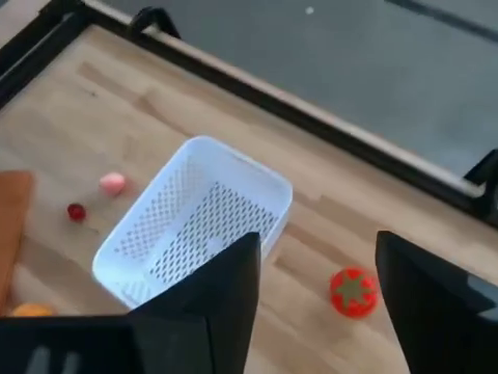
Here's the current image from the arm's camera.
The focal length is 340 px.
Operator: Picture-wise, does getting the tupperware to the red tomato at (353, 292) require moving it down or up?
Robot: down
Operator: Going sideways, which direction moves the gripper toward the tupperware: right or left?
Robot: left
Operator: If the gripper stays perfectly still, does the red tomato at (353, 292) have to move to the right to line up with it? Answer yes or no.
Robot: no
